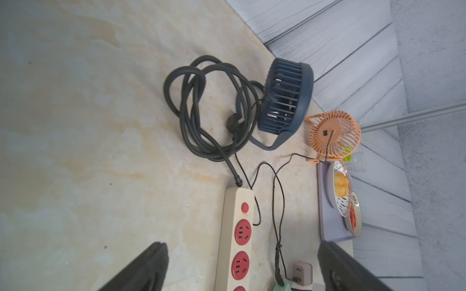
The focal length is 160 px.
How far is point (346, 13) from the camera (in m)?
0.356
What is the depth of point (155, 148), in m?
0.215
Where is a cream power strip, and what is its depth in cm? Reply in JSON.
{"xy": [232, 280], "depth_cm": 23.5}
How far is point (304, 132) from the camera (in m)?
0.523
